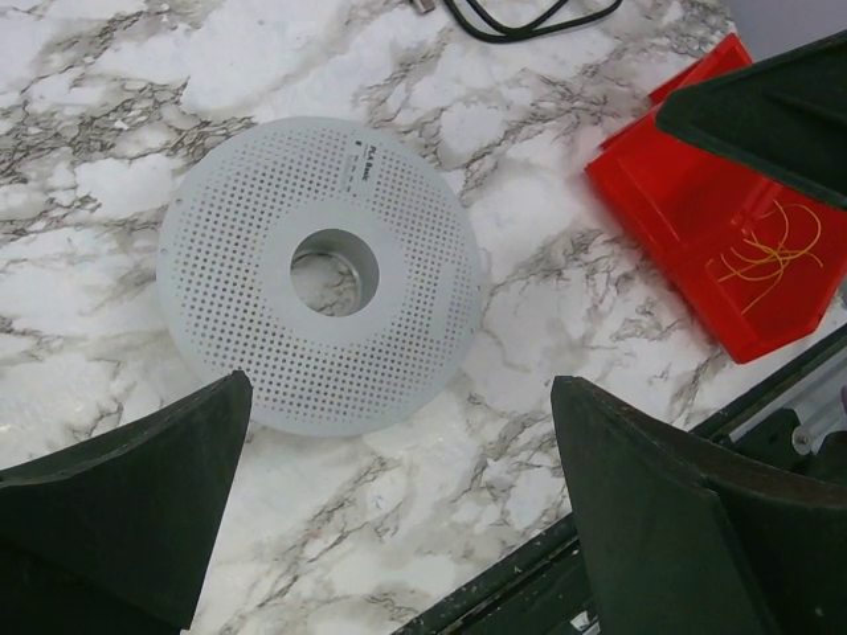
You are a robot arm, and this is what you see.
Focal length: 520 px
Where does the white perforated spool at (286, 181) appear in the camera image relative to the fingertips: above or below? above
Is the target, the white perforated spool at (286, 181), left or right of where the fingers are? left
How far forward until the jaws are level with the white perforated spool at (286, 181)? 0.185 meters
